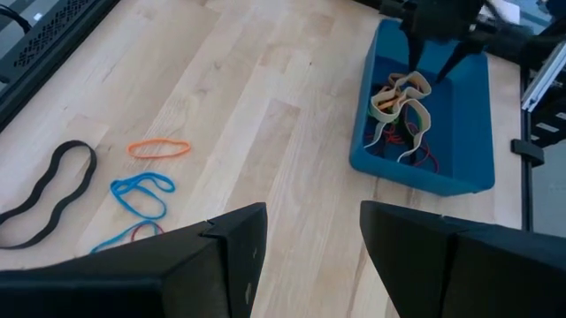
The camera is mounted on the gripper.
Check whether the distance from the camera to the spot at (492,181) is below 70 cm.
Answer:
Yep.
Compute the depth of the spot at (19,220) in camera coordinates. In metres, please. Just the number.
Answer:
0.326
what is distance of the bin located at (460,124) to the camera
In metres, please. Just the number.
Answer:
0.461
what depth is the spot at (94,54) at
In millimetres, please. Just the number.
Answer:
424
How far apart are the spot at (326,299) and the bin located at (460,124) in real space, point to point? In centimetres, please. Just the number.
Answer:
34.6
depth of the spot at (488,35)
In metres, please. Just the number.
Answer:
0.340
